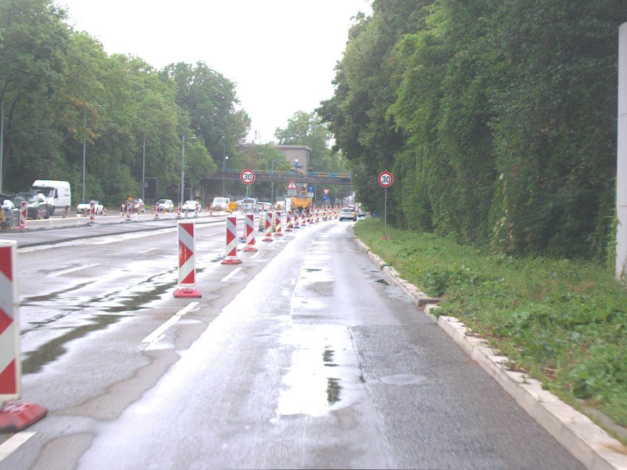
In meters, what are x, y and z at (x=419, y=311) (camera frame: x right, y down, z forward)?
(1.60, 1.14, 20.13)

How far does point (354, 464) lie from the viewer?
8.20 meters

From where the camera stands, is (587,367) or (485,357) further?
(485,357)

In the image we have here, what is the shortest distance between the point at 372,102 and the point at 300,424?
66.0 m

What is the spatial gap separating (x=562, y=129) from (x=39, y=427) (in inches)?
828

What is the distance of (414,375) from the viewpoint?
12588 mm

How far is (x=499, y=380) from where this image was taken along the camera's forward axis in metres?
12.2

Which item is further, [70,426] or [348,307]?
[348,307]

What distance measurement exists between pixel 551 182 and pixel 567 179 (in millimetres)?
3691

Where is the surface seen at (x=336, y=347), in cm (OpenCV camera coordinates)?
(25, 124, 1481)

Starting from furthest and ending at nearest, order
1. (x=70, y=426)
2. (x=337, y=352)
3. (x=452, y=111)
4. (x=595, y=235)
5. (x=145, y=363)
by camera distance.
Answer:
(x=452, y=111)
(x=595, y=235)
(x=337, y=352)
(x=145, y=363)
(x=70, y=426)

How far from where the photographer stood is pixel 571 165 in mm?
33463

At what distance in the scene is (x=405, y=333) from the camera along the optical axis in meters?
16.5

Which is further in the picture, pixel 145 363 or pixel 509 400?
pixel 145 363

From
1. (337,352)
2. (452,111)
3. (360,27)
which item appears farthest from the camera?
(360,27)

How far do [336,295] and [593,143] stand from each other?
1188 cm

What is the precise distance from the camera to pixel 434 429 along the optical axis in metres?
9.50

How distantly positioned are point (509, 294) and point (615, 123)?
30.4 feet

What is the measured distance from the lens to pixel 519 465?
26.9ft

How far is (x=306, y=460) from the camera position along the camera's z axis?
27.1 feet

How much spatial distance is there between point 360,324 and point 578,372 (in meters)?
6.44

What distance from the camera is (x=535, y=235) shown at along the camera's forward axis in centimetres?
3240

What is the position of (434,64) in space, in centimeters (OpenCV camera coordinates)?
(355, -499, 3939)
